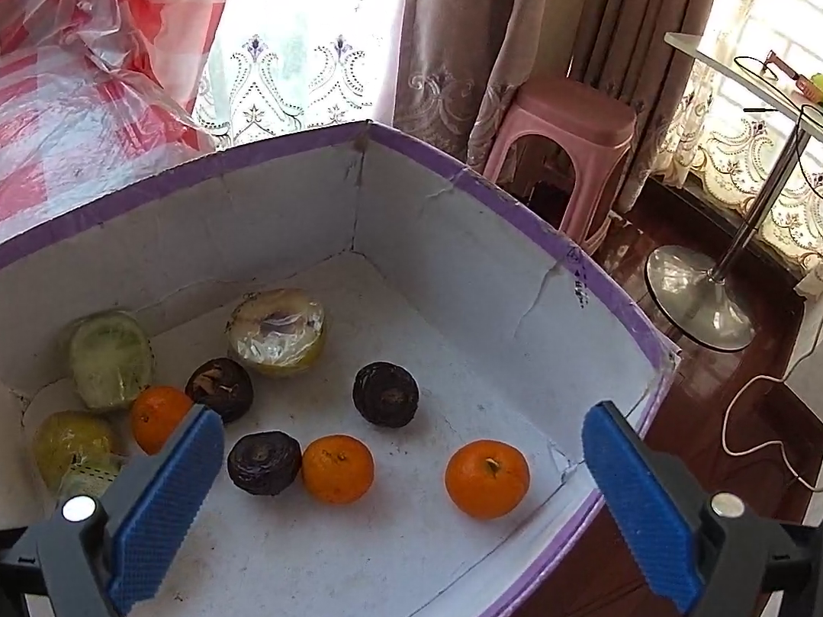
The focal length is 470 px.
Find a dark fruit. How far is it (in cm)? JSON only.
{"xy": [383, 391], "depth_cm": 26.4}
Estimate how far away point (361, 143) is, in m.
0.303
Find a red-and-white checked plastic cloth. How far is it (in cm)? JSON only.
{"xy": [27, 81], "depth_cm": 33.4}
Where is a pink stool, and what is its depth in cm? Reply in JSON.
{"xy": [582, 119], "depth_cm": 94.1}
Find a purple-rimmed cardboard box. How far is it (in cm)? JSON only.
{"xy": [294, 615], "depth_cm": 18.8}
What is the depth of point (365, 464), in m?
0.229
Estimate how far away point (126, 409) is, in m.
0.243
